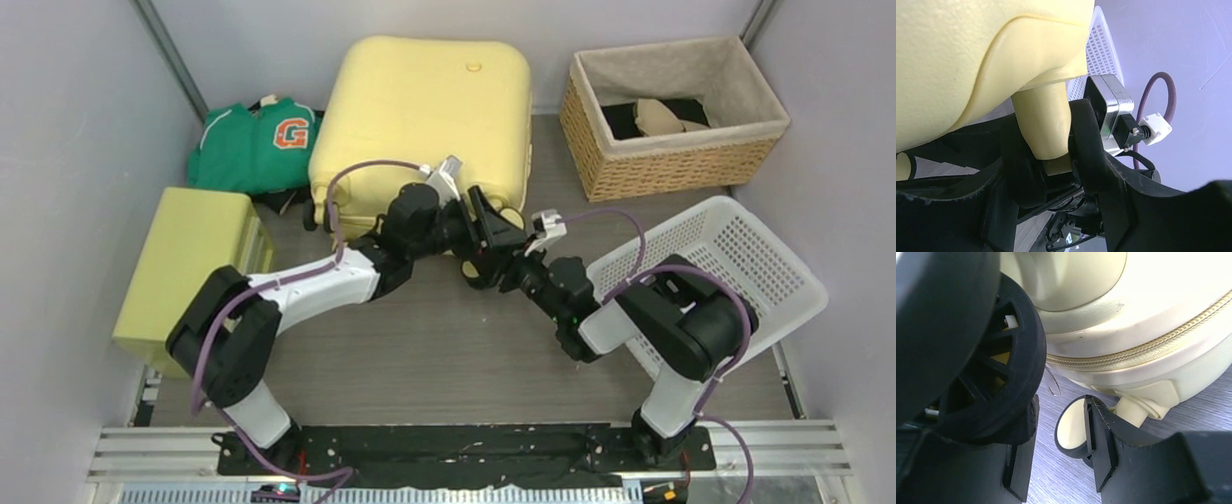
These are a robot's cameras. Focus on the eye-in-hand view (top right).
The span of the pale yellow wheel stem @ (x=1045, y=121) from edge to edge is 3 cm.
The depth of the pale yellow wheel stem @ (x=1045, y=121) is 10 cm.
